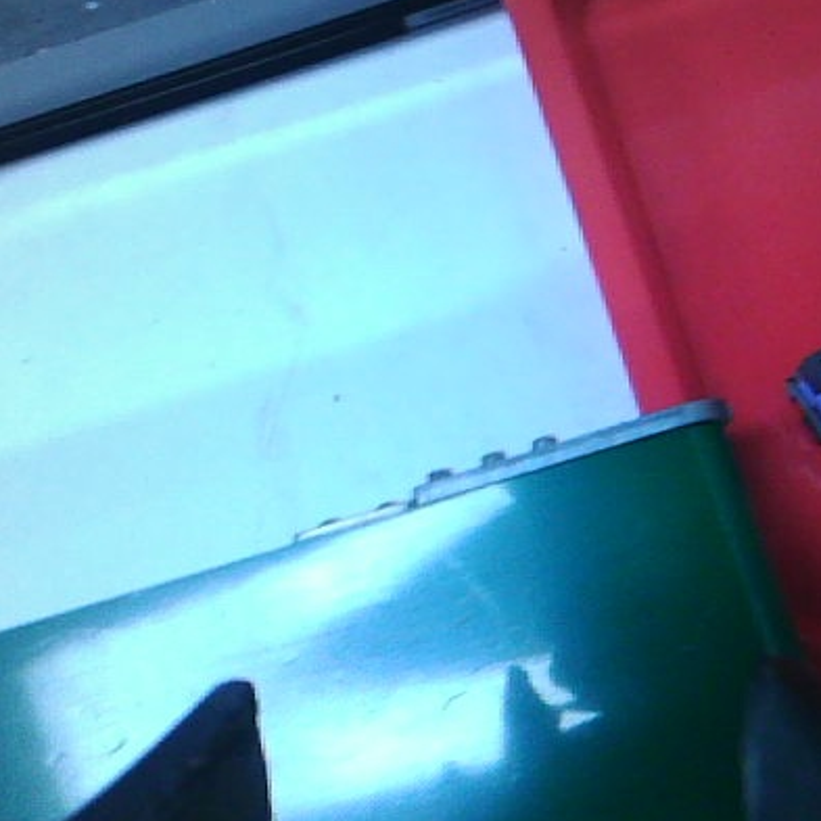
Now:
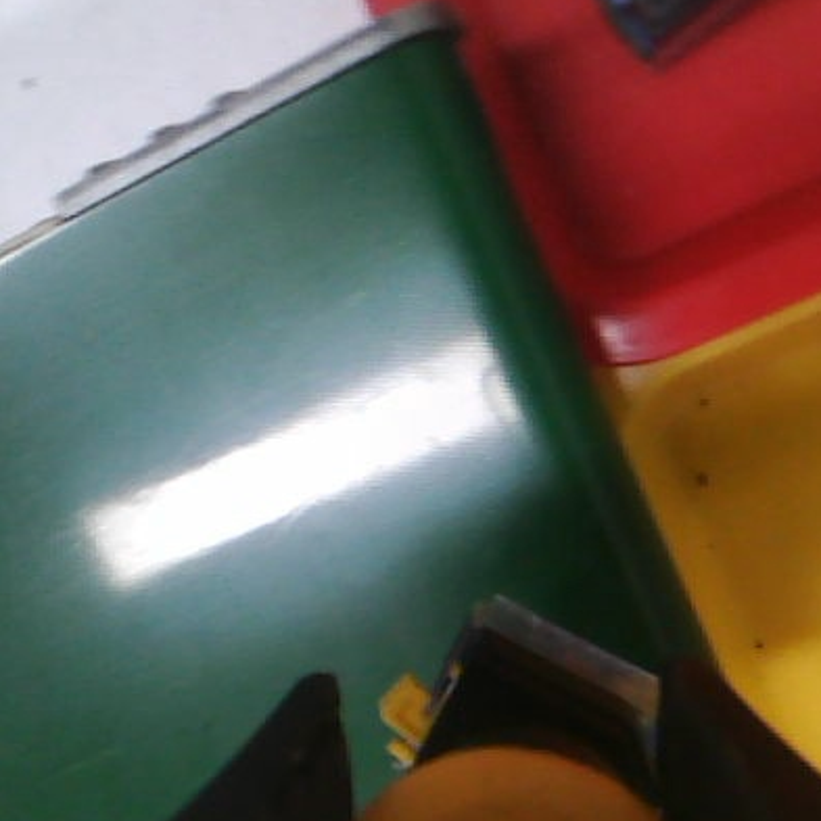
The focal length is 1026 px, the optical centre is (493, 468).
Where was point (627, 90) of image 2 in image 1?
[815, 478]
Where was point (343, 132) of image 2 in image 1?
[642, 478]
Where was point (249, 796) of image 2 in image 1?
on the gripper
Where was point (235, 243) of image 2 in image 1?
[544, 543]
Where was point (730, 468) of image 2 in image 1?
out of view
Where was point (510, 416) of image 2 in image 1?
hidden
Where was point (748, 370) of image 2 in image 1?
out of view
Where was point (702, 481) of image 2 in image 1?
out of view
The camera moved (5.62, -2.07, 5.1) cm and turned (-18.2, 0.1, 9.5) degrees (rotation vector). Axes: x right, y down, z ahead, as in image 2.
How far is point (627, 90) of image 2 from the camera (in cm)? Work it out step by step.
In image 1: (815, 478)
Lens distortion: small
With the camera's turn undone = (815, 478) rotated by (18.2, -0.1, -9.5) degrees = (801, 85)
Parallax in x = 801 - 627 = 174 px
Pixels from centre = 801 - 493 = 308 px
Depth = (focal length * move right - pixels from centre * move ahead) / parallax = (1026 * 5.62 - 308 * 5.1) / 174 = (5766.12 - 1570.8) / 174 = 4195.32 / 174 = 24.1 cm
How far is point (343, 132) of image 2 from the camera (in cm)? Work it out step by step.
In image 1: (642, 478)
Lens distortion: small
With the camera's turn undone = (642, 478) rotated by (18.2, -0.1, -9.5) degrees = (619, 117)
Parallax in x = 619 - 343 = 276 px
Pixels from centre = 619 - 493 = 126 px
Depth = (focal length * move right - pixels from centre * move ahead) / parallax = (1026 * 5.62 - 126 * 5.1) / 276 = (5766.12 - 642.6) / 276 = 5123.52 / 276 = 18.6 cm
